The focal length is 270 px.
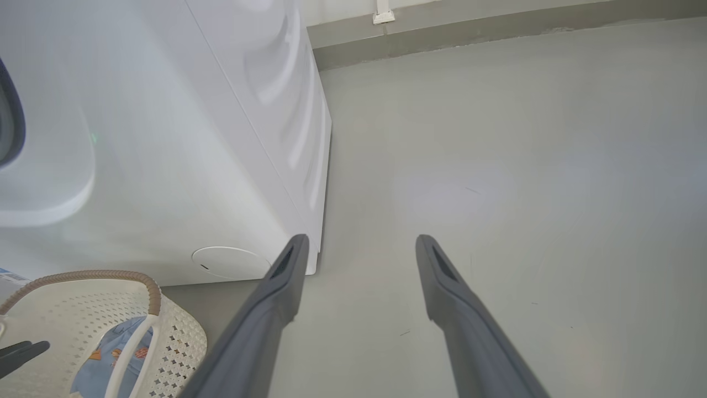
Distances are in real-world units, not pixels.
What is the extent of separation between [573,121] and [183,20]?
664mm

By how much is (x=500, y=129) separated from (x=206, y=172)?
553mm

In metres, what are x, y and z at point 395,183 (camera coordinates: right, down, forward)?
(0.082, -0.027, 0.525)

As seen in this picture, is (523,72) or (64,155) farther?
(523,72)

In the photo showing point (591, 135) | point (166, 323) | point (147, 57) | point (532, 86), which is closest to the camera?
point (147, 57)

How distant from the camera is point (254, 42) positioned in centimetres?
28.9

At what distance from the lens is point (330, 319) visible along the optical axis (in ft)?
1.272

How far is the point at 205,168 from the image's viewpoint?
9.36 inches

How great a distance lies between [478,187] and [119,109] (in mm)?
489

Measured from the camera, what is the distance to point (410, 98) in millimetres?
695

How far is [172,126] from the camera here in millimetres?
203

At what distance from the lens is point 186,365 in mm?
338

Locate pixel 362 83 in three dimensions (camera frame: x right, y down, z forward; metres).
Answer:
(0.027, -0.331, 0.787)

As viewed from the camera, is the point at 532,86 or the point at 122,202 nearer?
the point at 122,202

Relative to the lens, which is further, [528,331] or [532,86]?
[532,86]

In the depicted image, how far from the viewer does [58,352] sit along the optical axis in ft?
1.289

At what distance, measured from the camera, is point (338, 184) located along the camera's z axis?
21.84 inches

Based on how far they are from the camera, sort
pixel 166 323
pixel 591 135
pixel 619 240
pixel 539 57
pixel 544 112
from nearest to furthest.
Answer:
pixel 166 323 → pixel 619 240 → pixel 591 135 → pixel 544 112 → pixel 539 57

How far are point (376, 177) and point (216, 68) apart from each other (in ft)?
1.210

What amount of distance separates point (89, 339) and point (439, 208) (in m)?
0.636

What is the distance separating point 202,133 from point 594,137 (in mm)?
644

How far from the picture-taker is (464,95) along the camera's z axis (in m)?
0.657

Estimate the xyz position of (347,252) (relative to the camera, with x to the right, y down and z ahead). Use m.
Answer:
(-0.010, 0.091, 0.451)
